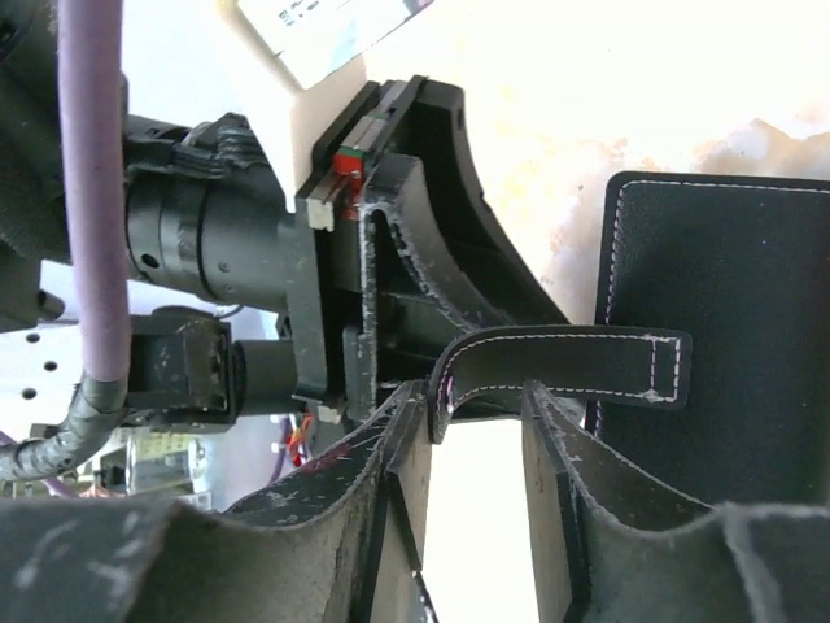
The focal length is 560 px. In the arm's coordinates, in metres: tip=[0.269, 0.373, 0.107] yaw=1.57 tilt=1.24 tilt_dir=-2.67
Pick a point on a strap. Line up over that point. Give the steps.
Strap: pixel (612, 364)
Going straight down, the gripper lands at: (487, 392)
Gap right in the image ≈ 0.017 m
Gap up in the image ≈ 0.008 m
Image right, in the arm's axes = (cos(yaw), sin(yaw)) = (cos(1.57), sin(1.57)) = (0.001, 1.000)
Image up, in the arm's axes = (-sin(yaw), cos(yaw)) = (-1.000, 0.001)
Move = gap right · image right + gap up · image up = 0.017 · (0.001, 1.000) + 0.008 · (-1.000, 0.001) = (-0.008, 0.017) m
New position = tip + move = (0.269, 0.373) + (-0.008, 0.017) = (0.261, 0.390) m
Distance to move = √((-0.008)² + 0.017²) = 0.019 m
Lined up before moving (within 0.02 m)? 0.019 < 0.02, so yes
